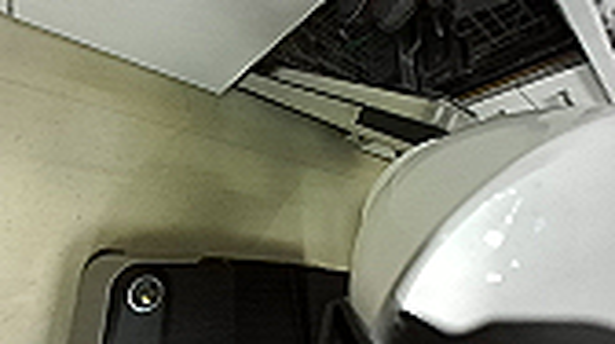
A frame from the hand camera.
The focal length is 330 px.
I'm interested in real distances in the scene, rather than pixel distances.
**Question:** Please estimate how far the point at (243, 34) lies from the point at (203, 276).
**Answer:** about 50.8 cm

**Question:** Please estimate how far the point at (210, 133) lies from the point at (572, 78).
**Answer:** about 98.4 cm

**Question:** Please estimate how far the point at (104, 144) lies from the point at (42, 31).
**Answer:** about 30.3 cm

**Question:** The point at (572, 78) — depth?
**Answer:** about 83.8 cm

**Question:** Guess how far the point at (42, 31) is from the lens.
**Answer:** about 80.0 cm

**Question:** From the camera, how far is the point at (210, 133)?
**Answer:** about 100.6 cm

